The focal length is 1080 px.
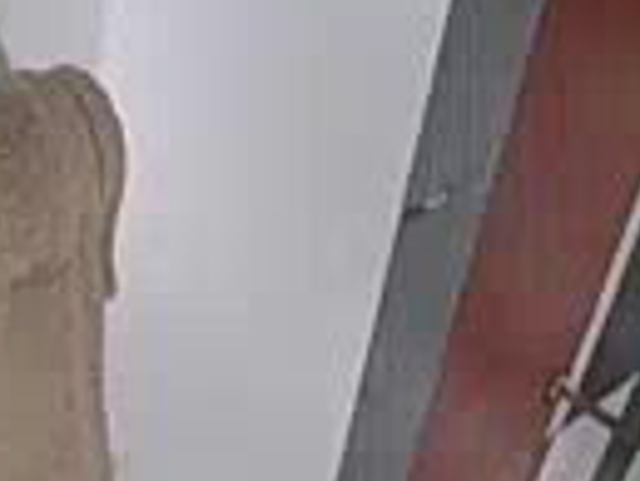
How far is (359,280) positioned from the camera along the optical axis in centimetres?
52.4

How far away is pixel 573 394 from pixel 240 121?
3.309 metres

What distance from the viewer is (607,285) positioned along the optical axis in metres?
3.510

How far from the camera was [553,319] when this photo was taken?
3.294m

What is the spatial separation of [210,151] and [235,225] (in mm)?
43

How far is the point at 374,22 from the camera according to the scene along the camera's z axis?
431 millimetres

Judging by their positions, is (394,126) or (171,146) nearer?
(171,146)

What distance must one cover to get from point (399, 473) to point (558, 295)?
2.260 ft

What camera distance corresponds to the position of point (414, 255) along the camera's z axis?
7.931 ft

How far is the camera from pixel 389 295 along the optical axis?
7.960 ft

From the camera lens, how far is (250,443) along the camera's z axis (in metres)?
0.524

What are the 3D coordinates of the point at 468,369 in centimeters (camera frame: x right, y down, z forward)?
(38.2, 34.8, 302.1)

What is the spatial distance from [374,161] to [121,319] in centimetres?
14.0

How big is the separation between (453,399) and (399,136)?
2616 millimetres

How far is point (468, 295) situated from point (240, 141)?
239.5 centimetres

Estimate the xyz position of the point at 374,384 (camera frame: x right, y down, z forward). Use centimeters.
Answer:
(11.6, 34.0, 260.8)

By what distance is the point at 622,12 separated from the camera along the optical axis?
260.3 cm

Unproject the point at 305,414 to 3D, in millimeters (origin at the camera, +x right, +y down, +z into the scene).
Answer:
(-10, 87, 549)

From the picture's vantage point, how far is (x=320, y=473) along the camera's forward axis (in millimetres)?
596
